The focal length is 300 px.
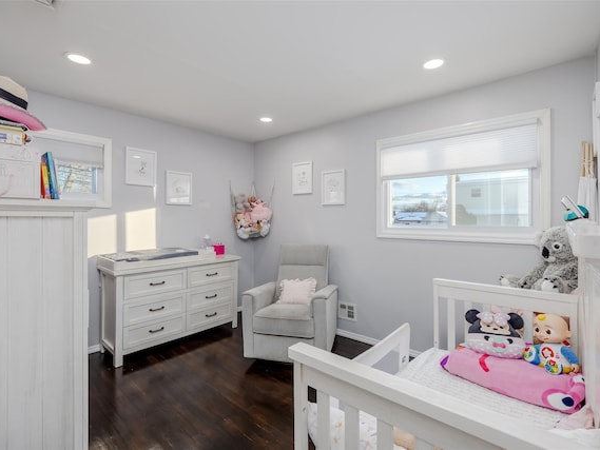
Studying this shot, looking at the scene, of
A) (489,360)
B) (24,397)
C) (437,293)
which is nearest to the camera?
(24,397)

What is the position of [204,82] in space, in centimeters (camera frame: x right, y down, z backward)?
(-78, -116, -245)

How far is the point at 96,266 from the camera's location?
295cm

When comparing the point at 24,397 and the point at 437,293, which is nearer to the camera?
the point at 24,397

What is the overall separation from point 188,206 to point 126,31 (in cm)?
212

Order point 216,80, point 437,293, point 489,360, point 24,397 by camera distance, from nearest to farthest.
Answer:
point 24,397, point 489,360, point 437,293, point 216,80

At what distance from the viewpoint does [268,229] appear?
13.5 ft

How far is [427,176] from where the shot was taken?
286 cm

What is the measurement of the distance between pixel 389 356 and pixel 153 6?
227cm

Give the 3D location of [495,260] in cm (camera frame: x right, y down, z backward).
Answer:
(156, 29, -243)

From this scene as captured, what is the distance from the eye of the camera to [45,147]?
2.64 m

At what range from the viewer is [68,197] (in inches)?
109

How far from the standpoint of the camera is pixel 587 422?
40.0 inches

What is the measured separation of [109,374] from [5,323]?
5.72ft

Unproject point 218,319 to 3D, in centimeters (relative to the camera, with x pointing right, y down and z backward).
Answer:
(-92, 108, -344)

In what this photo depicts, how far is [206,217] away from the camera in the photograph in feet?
12.6

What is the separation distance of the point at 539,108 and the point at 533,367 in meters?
1.86

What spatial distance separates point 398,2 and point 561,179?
1708 millimetres

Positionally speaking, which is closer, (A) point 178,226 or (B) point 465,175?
(B) point 465,175

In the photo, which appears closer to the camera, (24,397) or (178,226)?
(24,397)

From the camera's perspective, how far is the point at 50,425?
1.18 metres

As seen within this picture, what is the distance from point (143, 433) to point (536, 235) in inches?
113

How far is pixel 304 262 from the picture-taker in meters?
3.40
